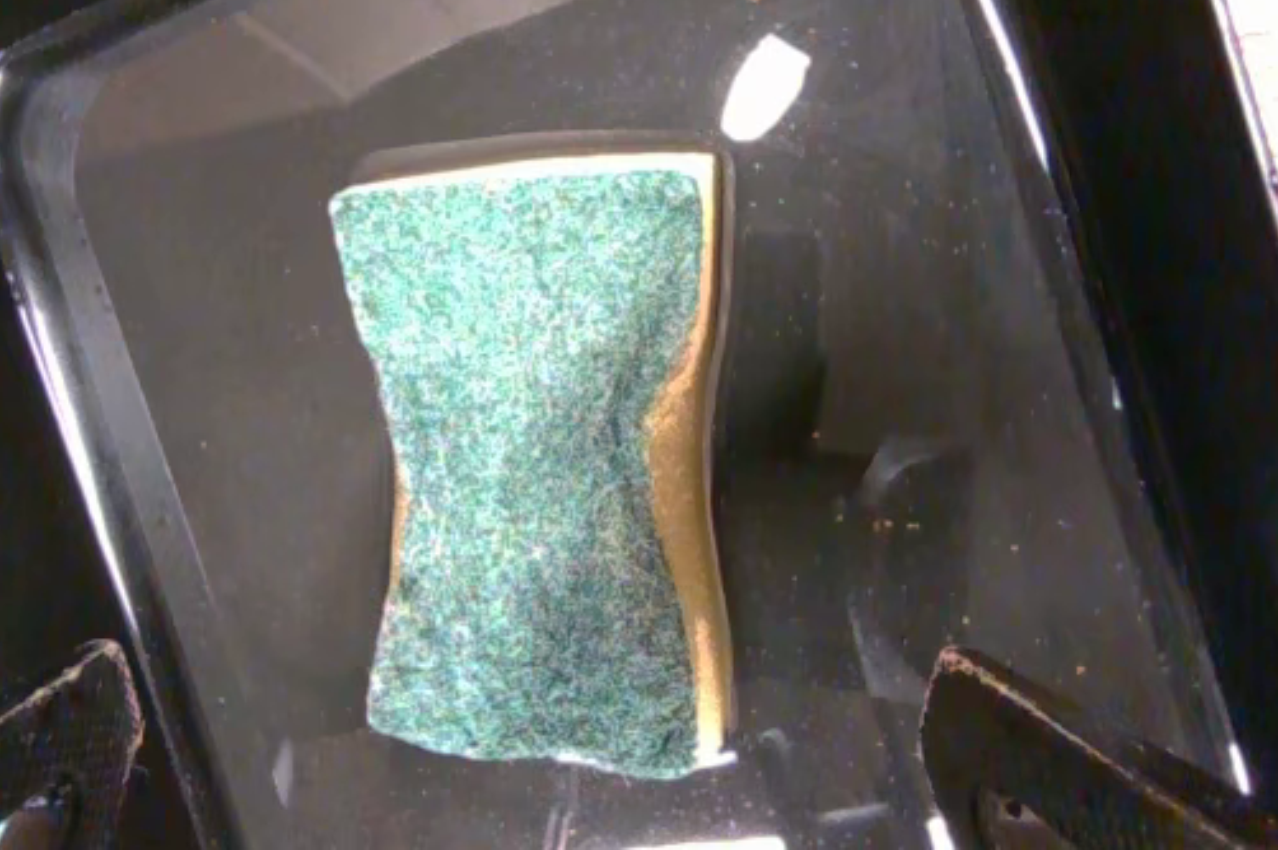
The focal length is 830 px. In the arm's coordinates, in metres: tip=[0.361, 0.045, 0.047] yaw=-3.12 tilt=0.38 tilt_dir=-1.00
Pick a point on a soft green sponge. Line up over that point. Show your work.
Soft green sponge: at (533, 456)
Going straight down, the gripper lands at: (561, 606)
Error right in the image: about -0.005 m
Error up in the image: about 0.022 m
Image right, in the arm's axes = (cos(yaw), sin(yaw)) = (cos(-3.12), sin(-3.12)) = (-1.000, -0.022)
Image up, in the arm's axes = (-sin(yaw), cos(yaw)) = (0.022, -1.000)
Move = error right * image right + error up * image up = -0.005 * (-1.000, -0.022) + 0.022 * (0.022, -1.000) = (0.005, -0.022) m
Target = tip + move = (0.361, 0.045) + (0.005, -0.022) = (0.366, 0.023) m
Distance to move = sqrt(0.005^2 + (-0.022)^2) = 0.023 m
Lined up to begin with (within 0.02 m)? 0.023 >= 0.02, so no
